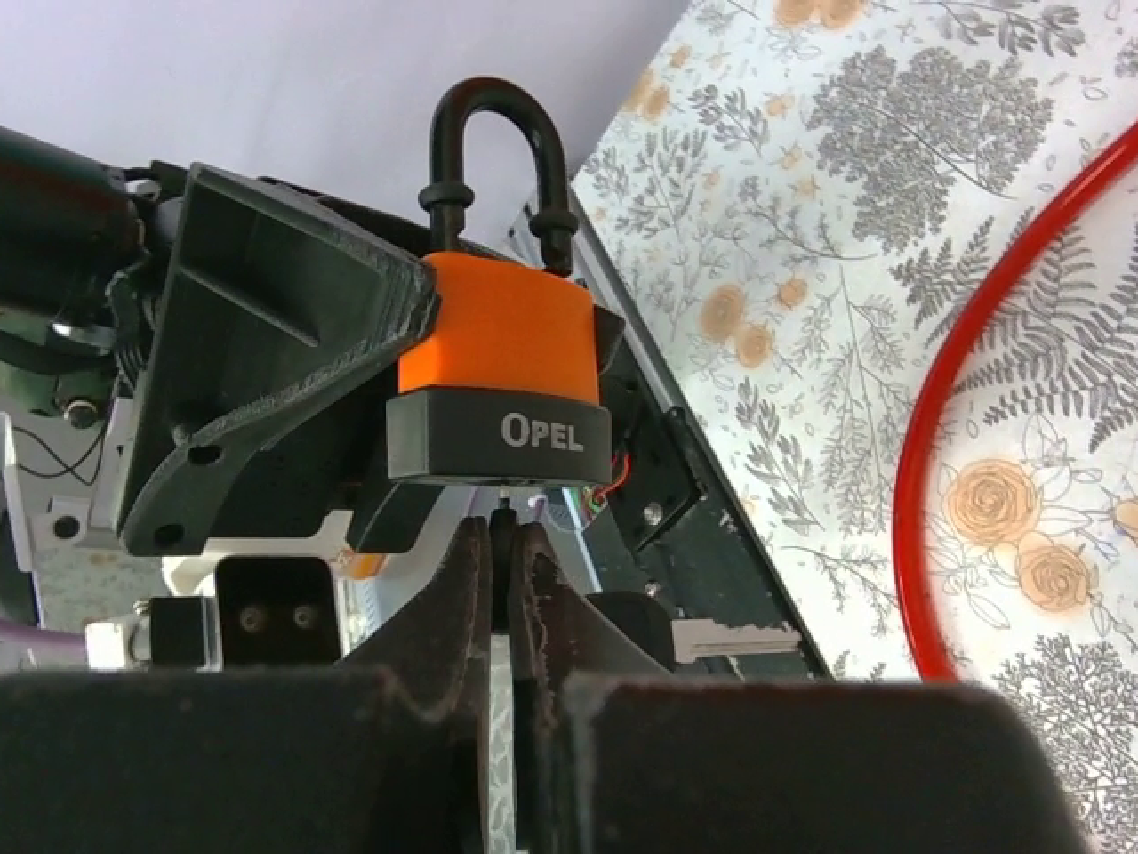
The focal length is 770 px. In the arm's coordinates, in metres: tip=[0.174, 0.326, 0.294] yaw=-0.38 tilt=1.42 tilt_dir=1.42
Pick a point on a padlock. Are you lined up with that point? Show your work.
Padlock: pixel (500, 422)
Spot straight below the gripper: (1133, 649)
Offset right in the picture ≈ 0.019 m (measured in the arm's xy plane; from this camera angle, the point appears left of the landing spot)
Offset up in the picture ≈ 0.012 m
Picture right, in the arm's axes = (cos(yaw), sin(yaw)) = (cos(-0.38), sin(-0.38)) = (0.929, -0.371)
Picture up, in the arm's axes = (-sin(yaw), cos(yaw)) = (0.371, 0.929)
Move = offset right × picture right + offset up × picture up = 0.019 × (0.929, -0.371) + 0.012 × (0.371, 0.929) = (0.022, 0.004) m
New position = tip + move = (0.174, 0.326) + (0.022, 0.004) = (0.196, 0.330) m
Distance to move = √(0.022² + 0.004²) = 0.022 m
Lined up (within 0.02 m)? 0.022 ≥ 0.02, so no
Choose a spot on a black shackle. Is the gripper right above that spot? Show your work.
Black shackle: pixel (484, 93)
Spot straight below the gripper: (1133, 649)
Offset right in the picture ≈ 0.021 m (measured in the arm's xy plane; from this camera angle, the point appears left of the landing spot)
Offset up in the picture ≈ 0.085 m
Picture right, in the arm's axes = (cos(yaw), sin(yaw)) = (cos(-0.38), sin(-0.38)) = (0.929, -0.371)
Picture up, in the arm's axes = (-sin(yaw), cos(yaw)) = (0.371, 0.929)
Move = offset right × picture right + offset up × picture up = 0.021 × (0.929, -0.371) + 0.085 × (0.371, 0.929) = (0.051, 0.071) m
New position = tip + move = (0.174, 0.326) + (0.051, 0.071) = (0.225, 0.397) m
Distance to move = √(0.051² + 0.071²) = 0.087 m
Lined up (within 0.02 m)? 0.087 ≥ 0.02, so no
